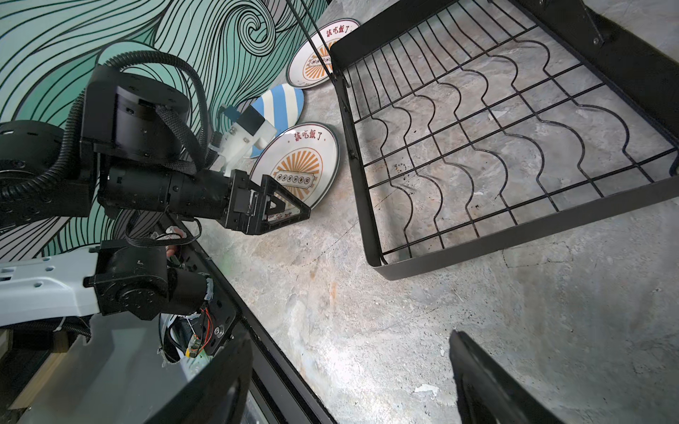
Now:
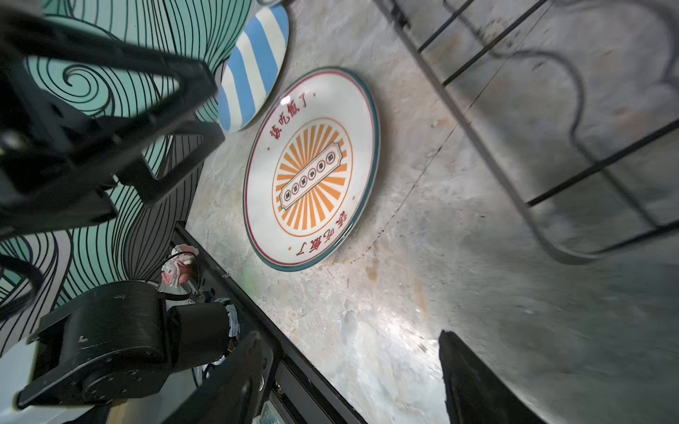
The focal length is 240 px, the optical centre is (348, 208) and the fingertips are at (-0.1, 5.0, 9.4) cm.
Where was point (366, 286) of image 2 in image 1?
[307, 281]
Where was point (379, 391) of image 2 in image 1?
[298, 340]
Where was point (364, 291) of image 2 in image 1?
[305, 283]
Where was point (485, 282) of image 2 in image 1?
[364, 287]
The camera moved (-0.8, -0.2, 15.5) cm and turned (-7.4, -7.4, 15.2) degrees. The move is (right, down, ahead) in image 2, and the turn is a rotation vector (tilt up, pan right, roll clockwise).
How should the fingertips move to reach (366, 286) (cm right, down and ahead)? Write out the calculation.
Match in image 1: (307, 281)
Lens distortion: small, but non-square pixels can throw off triangulation
Estimated depth ≈ 19.8 cm
Right of the camera ≈ 1.5 cm
Down from the camera ≈ 6.1 cm
Offset = (right, down, depth) - fingertips = (1.5, 6.1, 19.8) - (-0.1, 5.0, 9.4) = (1.6, 1.1, 10.4) cm
Between the fingers? no
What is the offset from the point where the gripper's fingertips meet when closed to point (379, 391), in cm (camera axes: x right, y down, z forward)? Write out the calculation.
Match in image 1: (298, 340)
Lens distortion: small
With the camera's turn undone = (298, 340) rotated by (7.4, 7.4, -15.2) degrees = (361, 305)
Disparity in y = 305 - 391 = -86 px
Pixels from centre = 305 - 208 = 97 px
Depth = (focal length * move down - pixels from centre * move ahead) / disparity = (240 * (-0.2) - 97 * 15.5) / (-86) = (-48 - 1503.5) / (-86) = -1551.5 / (-86) = 18.0 cm
Right of the camera ≈ 2.3 cm
Down from the camera ≈ 12.9 cm
Offset = (right, down, depth) - fingertips = (2.3, 12.9, 18.0) - (-0.1, 5.0, 9.4) = (2.4, 7.9, 8.6) cm
Between the fingers? no
